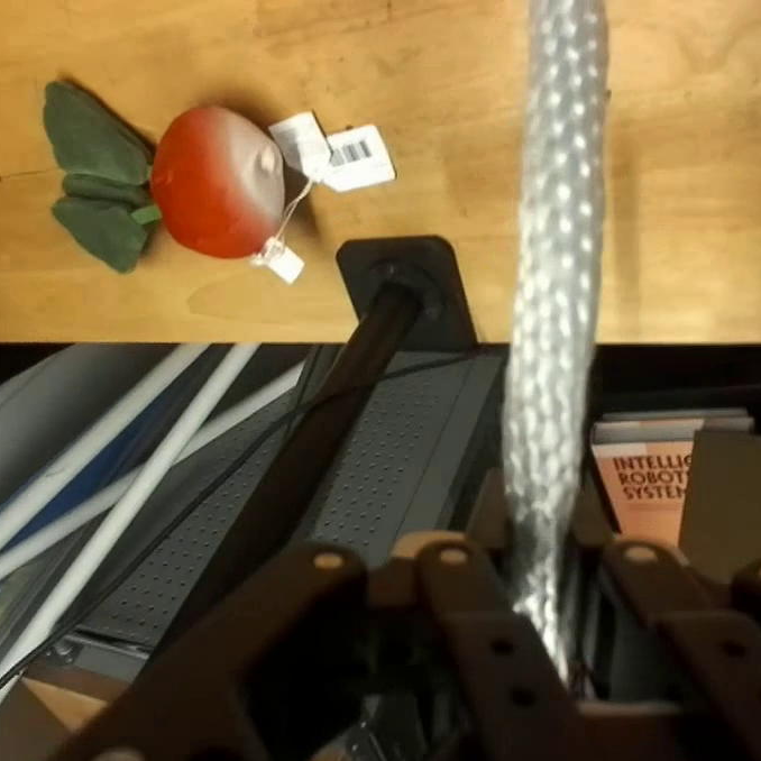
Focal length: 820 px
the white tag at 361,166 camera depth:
18.6 inches
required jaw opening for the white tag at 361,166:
1.4 inches
